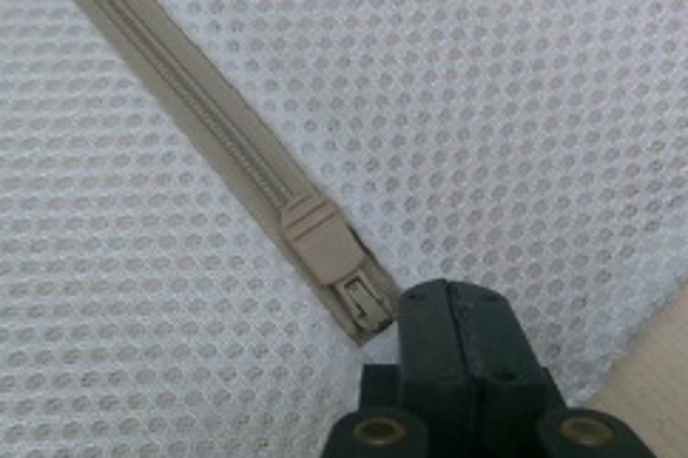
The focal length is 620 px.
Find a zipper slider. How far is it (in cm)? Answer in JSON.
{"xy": [316, 231], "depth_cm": 11.6}
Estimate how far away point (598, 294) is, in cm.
11.4
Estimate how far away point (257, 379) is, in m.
0.113
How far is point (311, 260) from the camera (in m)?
0.116
